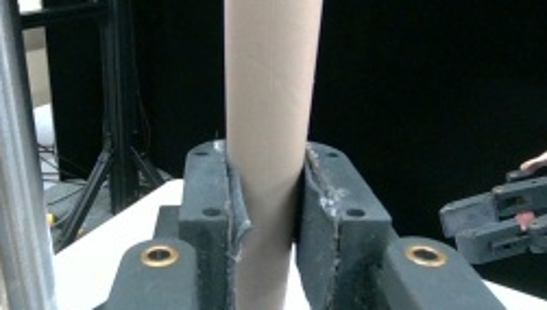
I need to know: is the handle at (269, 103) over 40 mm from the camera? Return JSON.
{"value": true}

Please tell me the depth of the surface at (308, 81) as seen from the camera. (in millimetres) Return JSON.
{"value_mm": 87}

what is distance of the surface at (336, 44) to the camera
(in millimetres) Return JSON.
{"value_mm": 1209}

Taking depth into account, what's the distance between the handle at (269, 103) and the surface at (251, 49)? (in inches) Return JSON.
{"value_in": 0.4}

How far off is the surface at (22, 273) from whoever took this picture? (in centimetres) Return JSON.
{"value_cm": 13.6}

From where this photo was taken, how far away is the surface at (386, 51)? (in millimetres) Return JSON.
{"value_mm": 1162}

